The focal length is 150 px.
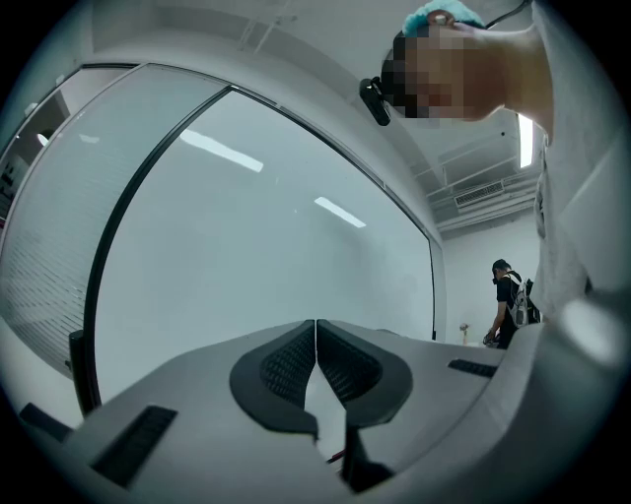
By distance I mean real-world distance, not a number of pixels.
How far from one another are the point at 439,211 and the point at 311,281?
3.693 meters

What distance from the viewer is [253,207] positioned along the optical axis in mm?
229

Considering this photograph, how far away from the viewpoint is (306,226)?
283mm

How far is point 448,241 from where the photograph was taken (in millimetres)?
2489

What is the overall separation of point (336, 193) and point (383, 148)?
1.841m

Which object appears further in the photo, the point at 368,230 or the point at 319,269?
the point at 368,230

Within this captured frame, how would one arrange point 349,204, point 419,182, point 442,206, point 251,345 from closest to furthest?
point 251,345 → point 349,204 → point 419,182 → point 442,206

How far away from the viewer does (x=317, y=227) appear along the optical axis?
0.984 ft

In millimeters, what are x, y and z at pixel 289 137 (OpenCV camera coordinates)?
(-65, -276, 305)

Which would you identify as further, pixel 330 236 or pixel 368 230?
pixel 368 230

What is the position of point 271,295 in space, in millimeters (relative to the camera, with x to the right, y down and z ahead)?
(-69, 69, 220)

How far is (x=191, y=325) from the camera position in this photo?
0.147m

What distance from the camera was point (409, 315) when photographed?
0.481m

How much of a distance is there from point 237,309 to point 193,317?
59 millimetres

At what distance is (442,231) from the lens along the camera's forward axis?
2617 mm

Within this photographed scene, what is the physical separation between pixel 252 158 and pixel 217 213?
5.11 inches

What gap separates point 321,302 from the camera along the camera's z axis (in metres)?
0.271

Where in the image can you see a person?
(510, 304)
